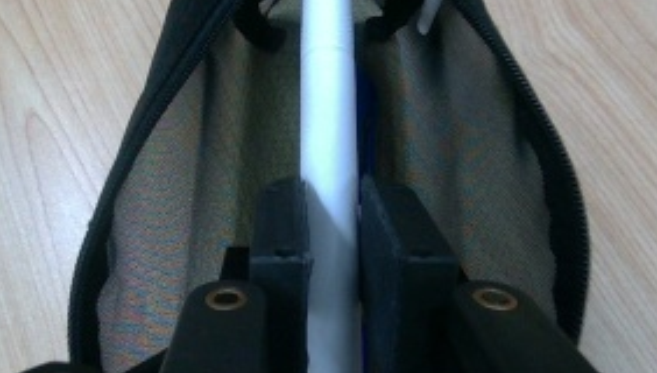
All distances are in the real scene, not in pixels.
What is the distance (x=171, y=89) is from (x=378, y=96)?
0.099 m

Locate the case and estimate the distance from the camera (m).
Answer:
(173, 152), 0.172 m

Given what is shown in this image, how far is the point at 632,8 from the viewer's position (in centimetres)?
19.7

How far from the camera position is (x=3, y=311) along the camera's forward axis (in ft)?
0.523

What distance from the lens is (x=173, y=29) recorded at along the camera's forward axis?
0.112m

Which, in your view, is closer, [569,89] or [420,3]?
[420,3]

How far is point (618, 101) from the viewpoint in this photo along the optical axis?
18.7 centimetres

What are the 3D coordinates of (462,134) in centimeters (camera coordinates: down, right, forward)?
(-1.8, 4.6, 18.1)

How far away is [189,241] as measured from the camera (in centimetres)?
16.7

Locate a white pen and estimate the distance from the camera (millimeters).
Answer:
(329, 94), 115 millimeters

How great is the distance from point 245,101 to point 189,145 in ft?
0.085

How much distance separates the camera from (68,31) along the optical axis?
187mm

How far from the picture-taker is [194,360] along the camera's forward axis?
0.194 feet

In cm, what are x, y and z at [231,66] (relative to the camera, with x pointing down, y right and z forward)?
(-4.4, -3.6, 18.5)

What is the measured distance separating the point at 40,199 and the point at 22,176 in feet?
0.039

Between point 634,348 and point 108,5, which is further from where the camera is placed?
point 108,5

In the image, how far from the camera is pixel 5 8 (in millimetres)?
189

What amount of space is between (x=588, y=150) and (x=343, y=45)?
0.344 feet
